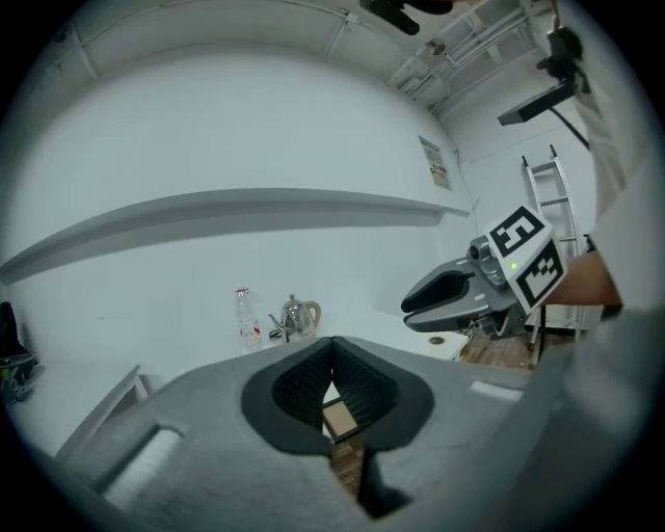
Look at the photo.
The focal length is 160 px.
Estimate how far from the lens the spot at pixel [363, 155] is. I need it in cm.
Answer:
About 89.9 centimetres.
Now determine: the spot at pixel [371, 266] or the spot at pixel [450, 167], which is farther from the camera?
Answer:
The spot at pixel [450, 167].
Depth estimate for the spot at pixel [421, 185], please. I need it in cm.
Answer:
About 112.6 centimetres.
Which of these two is further from the camera: the spot at pixel [308, 154], the spot at pixel [345, 309]?
Answer:
The spot at pixel [345, 309].
